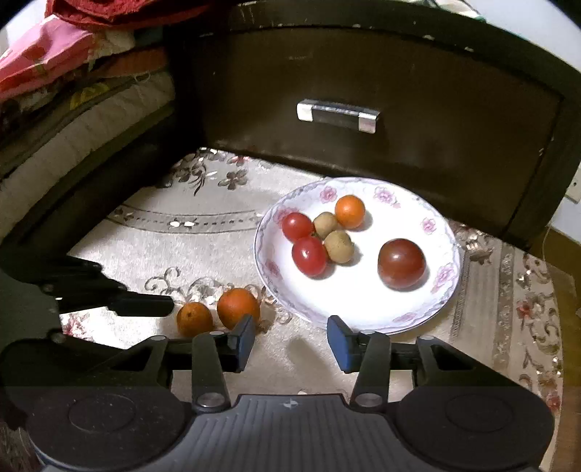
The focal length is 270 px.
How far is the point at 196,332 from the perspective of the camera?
191 millimetres

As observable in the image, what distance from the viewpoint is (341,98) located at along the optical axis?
24.7 cm

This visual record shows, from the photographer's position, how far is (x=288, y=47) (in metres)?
0.23

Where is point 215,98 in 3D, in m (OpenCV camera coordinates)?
(-0.109, -0.222, 0.322)

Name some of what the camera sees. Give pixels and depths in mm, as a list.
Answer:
- dark tomato [401, 264]: 193 mm
- plate [417, 320]: 168 mm

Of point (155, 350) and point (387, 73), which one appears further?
point (387, 73)

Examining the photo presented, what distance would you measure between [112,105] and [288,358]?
0.39 m

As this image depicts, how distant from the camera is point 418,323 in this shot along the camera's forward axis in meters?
0.16

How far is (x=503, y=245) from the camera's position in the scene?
233 mm

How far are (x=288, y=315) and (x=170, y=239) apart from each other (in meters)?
0.16

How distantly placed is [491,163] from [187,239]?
1.092 feet

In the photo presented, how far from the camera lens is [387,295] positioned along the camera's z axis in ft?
0.69

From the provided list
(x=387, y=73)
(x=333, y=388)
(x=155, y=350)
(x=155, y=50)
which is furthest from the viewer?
(x=155, y=50)

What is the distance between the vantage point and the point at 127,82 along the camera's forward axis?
0.27m

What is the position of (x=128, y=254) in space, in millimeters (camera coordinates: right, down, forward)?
(-187, -1, 267)

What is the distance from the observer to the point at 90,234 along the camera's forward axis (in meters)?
0.29

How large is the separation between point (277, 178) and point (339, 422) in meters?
0.31

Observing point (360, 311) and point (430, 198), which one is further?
point (430, 198)
